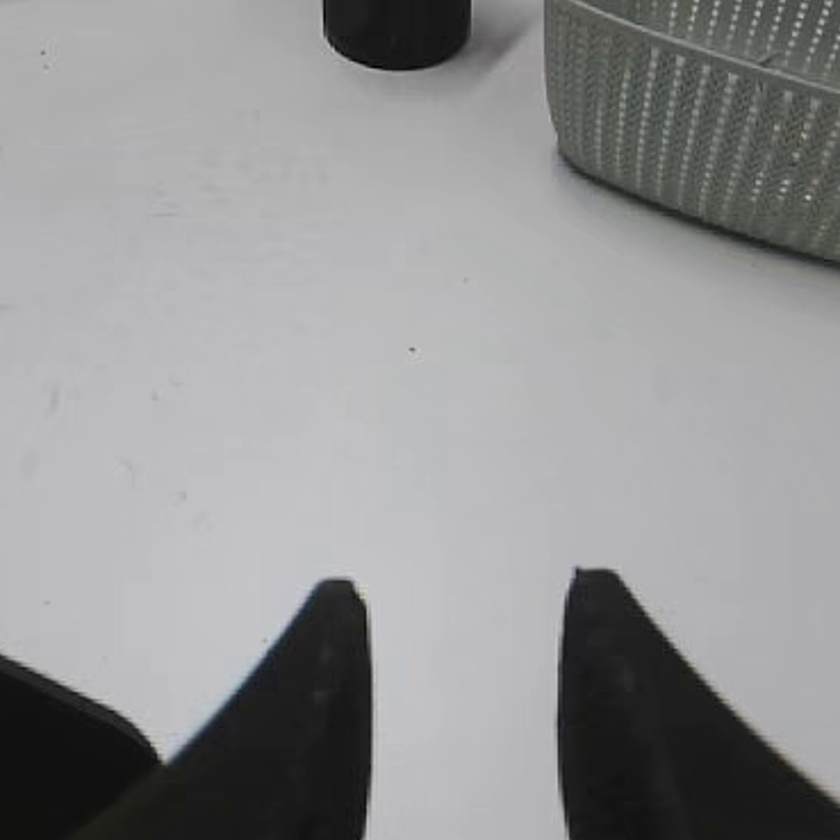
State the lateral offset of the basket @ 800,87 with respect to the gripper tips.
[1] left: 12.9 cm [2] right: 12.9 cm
[2] right: 12.9 cm
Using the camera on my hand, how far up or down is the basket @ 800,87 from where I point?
Up: 1.7 cm.
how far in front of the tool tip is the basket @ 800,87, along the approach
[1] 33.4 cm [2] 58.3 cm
[1] 33.4 cm
